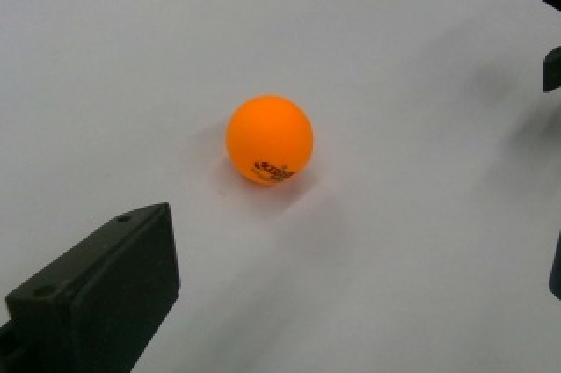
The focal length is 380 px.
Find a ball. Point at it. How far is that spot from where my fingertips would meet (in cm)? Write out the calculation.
Where the fingertips would meet: pixel (357, 218), depth ~ 11.2 cm
Ball: pixel (269, 139), depth ~ 16.1 cm
Forward = object depth - fingertip depth = 16.1 - 11.2 = 4.9 cm
Right of the fingertips ~ -3.3 cm
Down from the fingertips ~ -3.2 cm
Distance = sqrt(forward**2 + right**2 + down**2) = sqrt(4.9**2 + (-3.3)**2 + (-3.2)**2) = 6.7 cm
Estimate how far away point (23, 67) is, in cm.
18.8
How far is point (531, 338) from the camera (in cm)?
18.2
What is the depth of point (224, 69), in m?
0.22
